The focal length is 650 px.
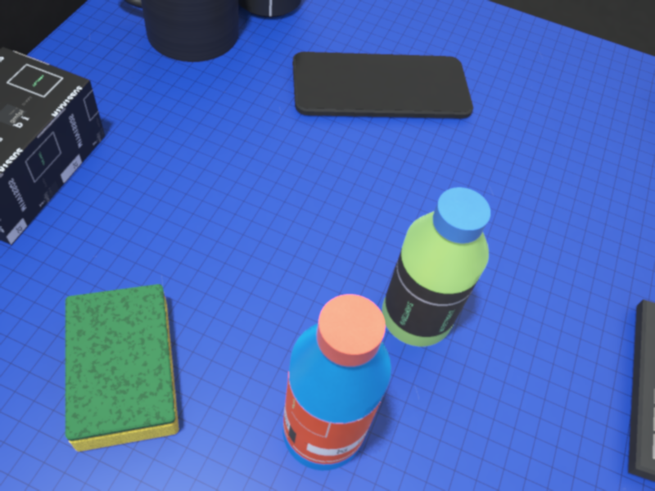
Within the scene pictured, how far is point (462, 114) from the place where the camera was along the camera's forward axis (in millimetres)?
578

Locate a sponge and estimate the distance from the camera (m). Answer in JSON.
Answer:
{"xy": [118, 367], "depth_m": 0.395}

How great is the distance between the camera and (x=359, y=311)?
0.968 ft

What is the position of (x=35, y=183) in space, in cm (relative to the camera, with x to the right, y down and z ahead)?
(-21.0, -4.4, 46.6)

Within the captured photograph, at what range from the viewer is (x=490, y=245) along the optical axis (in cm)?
50.8

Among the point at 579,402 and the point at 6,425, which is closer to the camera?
the point at 6,425

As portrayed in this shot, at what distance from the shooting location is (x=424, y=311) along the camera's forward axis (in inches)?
16.22

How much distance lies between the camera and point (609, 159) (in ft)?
1.881

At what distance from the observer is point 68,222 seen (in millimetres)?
482

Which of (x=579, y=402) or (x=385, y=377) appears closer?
(x=385, y=377)

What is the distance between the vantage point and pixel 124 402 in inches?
15.10

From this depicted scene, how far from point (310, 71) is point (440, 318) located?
11.04 inches

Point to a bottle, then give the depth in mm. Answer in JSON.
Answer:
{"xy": [336, 383], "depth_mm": 304}

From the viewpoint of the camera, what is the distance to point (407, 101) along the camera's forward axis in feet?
1.895

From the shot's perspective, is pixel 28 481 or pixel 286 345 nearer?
pixel 28 481

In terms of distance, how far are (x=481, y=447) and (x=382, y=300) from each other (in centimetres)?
12.0

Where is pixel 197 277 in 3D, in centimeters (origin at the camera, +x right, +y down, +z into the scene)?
(-9.4, 2.3, 46.7)

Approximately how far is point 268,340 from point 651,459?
257 mm

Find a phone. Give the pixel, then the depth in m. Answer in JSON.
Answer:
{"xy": [380, 85], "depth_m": 0.586}

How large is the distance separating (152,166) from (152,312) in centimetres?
15.0
